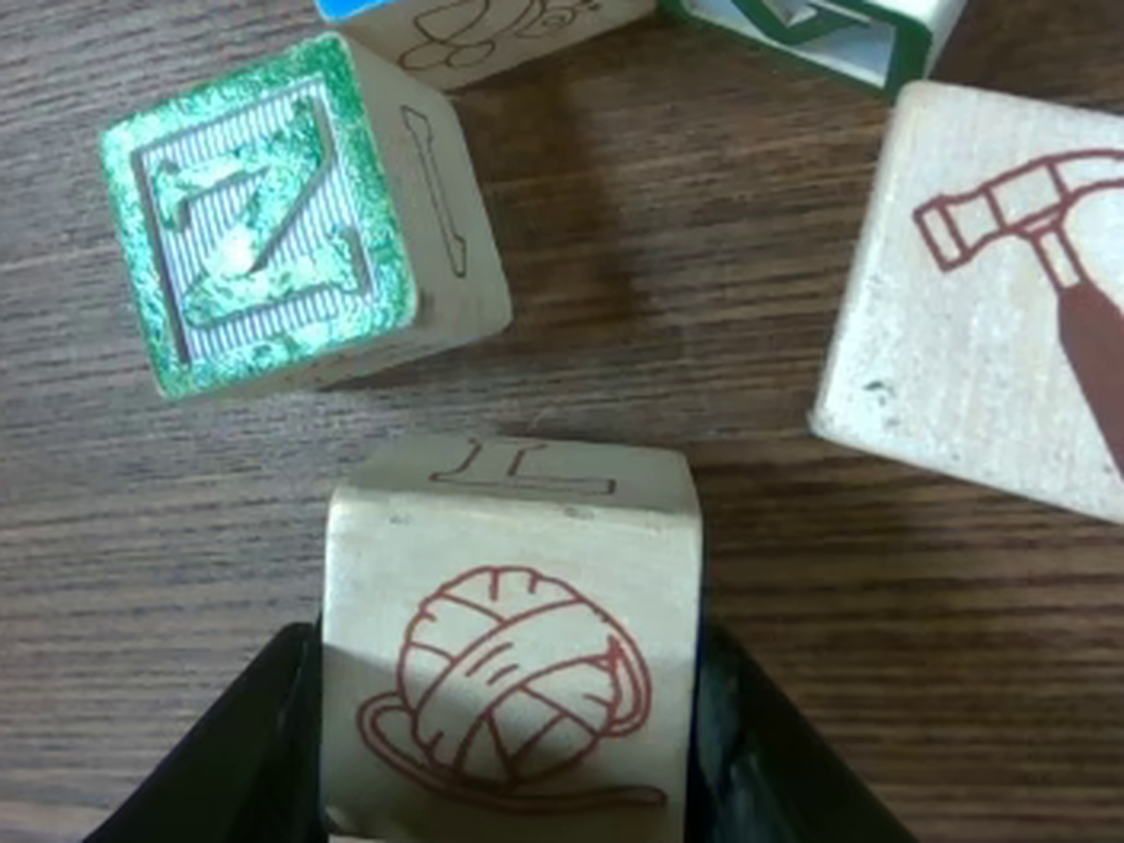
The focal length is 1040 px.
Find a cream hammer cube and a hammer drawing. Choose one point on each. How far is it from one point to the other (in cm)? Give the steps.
Cream hammer cube: pixel (1080, 234), depth ~ 7.9 cm
Hammer drawing: pixel (1017, 205), depth ~ 8.0 cm
Difference across the image ~ 0.5 cm
Depth difference = 8.0 - 7.9 = 0.1 cm
Distance = sqrt(difference across the image**2 + depth difference**2) = sqrt(0.5**2 + 0.1**2) = 0.5 cm
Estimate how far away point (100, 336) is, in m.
0.142
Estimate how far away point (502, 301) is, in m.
0.119
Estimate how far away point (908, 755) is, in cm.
10.9
